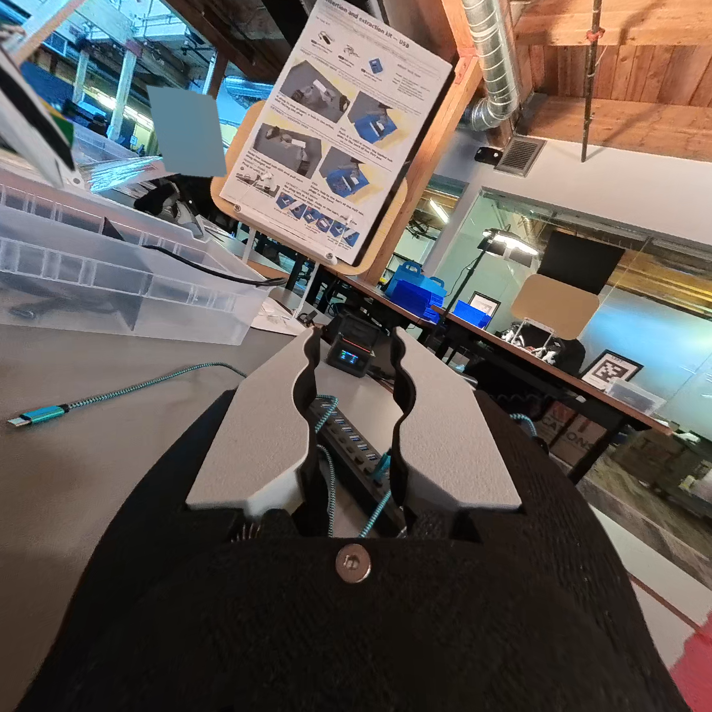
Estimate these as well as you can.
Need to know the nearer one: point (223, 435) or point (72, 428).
point (223, 435)
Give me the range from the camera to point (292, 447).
approximately 7.6 cm
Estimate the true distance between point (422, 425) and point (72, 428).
approximately 24.2 cm
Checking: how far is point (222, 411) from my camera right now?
approximately 8.7 cm
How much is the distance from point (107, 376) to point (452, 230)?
approximately 438.0 cm
